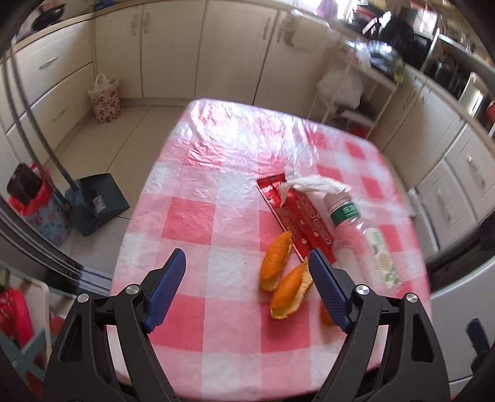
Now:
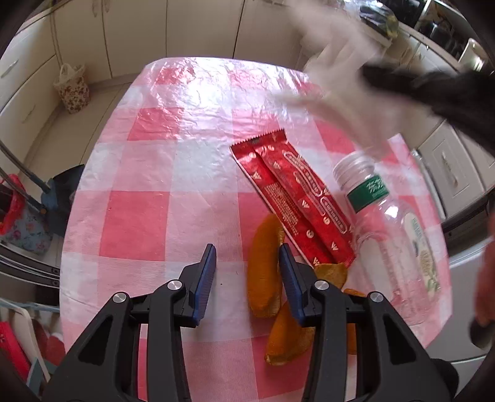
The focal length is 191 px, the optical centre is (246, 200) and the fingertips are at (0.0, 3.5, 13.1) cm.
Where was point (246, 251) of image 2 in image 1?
[262, 246]
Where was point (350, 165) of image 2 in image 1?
[335, 197]
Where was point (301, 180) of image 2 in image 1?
[301, 206]
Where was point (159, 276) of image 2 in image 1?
[205, 254]
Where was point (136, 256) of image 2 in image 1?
[190, 240]
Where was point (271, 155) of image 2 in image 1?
[282, 188]
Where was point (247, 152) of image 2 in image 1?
[267, 185]
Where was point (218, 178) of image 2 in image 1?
[247, 200]
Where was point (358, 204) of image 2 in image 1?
[336, 222]
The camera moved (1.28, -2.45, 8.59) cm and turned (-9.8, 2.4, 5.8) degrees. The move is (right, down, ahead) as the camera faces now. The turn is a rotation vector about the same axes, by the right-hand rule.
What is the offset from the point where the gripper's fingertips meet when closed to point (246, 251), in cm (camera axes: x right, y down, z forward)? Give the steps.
In image 1: (262, 246)
Lens distortion: small
Corrected for the turn = (262, 246) rotated by (9.8, -2.4, -5.8) degrees = (256, 211)
Shift in y = 211 − 251 = -40 px
Pixels from centre = 211 − 200 = 11 px
Depth = (focal length × move down − pixels from centre × move ahead) / shift = (191 × (-2.45) − 11 × 8.59) / (-40) = (-467.95 − 94.49) / (-40) = -562.44 / (-40) = 14.1 cm
Right of the camera ≈ 0.1 cm
Down from the camera ≈ 3.9 cm
From the fingertips = (right, down, depth) − fingertips = (0.1, 3.9, 14.1) − (0.0, 3.5, 13.1) = (0.1, 0.4, 1.0) cm
Between the fingers? maybe
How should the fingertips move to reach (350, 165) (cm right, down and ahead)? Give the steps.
In image 1: (335, 197)
Lens distortion: too large to triangulate
Depth ≈ 15.4 cm
Right of the camera ≈ 9.6 cm
Down from the camera ≈ -3.2 cm
From the fingertips = (right, down, depth) − fingertips = (9.6, -3.2, 15.4) − (0.0, 3.5, 13.1) = (9.6, -6.7, 2.3) cm
Between the fingers? no
